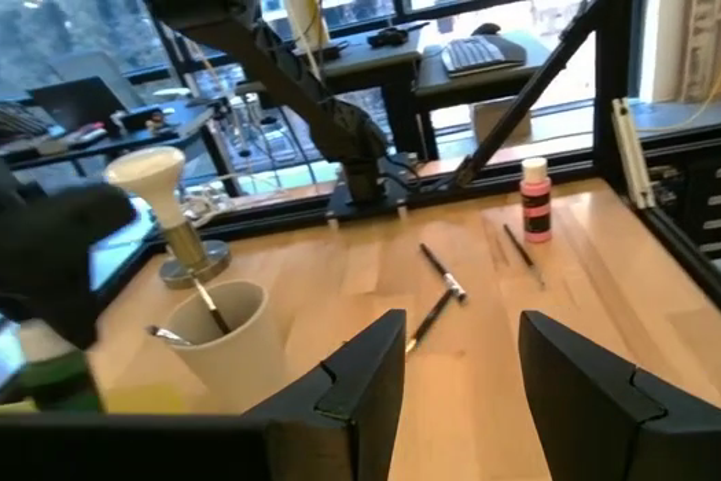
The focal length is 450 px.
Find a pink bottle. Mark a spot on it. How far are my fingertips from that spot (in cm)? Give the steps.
Where the fingertips would meet: at (461, 329), depth ~ 11.0 cm
Pink bottle: at (536, 183), depth ~ 50.8 cm
Ahead = object depth - fingertip depth = 50.8 - 11.0 = 39.8 cm
Right of the fingertips ~ 12.2 cm
Down from the fingertips ~ -9.7 cm
Total distance = sqrt(ahead**2 + right**2 + down**2) = sqrt(39.8**2 + 12.2**2 + (-9.7)**2) = 42.7 cm
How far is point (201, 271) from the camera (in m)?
0.61
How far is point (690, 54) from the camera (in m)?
3.02
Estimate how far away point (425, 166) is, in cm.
80.3
